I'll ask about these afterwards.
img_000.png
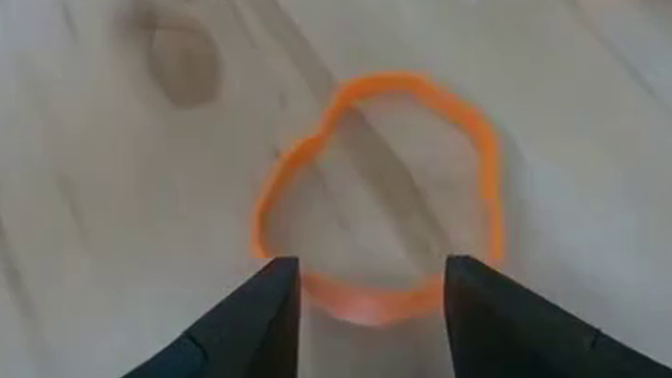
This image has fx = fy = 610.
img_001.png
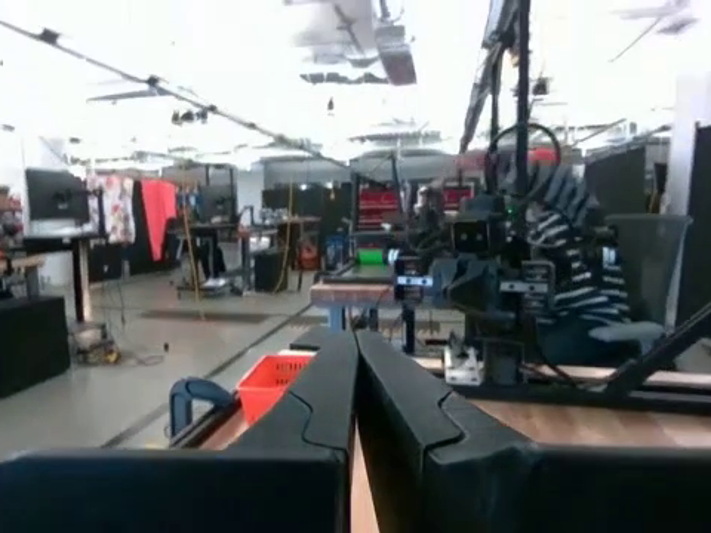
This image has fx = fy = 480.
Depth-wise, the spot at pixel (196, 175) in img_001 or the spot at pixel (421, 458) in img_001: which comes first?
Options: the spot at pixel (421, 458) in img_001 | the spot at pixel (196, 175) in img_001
the spot at pixel (421, 458) in img_001
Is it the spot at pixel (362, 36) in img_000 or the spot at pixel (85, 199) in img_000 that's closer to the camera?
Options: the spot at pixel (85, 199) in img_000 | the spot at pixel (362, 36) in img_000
the spot at pixel (85, 199) in img_000
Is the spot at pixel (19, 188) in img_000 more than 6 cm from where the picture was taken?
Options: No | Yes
Yes
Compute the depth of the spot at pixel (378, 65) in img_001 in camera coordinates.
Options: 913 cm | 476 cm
476 cm
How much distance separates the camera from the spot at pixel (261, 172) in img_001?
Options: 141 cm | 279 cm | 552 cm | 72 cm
552 cm
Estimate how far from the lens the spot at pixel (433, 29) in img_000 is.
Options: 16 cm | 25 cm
16 cm
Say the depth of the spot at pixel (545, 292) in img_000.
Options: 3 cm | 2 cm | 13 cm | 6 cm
13 cm
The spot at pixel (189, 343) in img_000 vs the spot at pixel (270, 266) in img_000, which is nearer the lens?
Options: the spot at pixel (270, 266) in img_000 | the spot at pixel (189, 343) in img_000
the spot at pixel (189, 343) in img_000
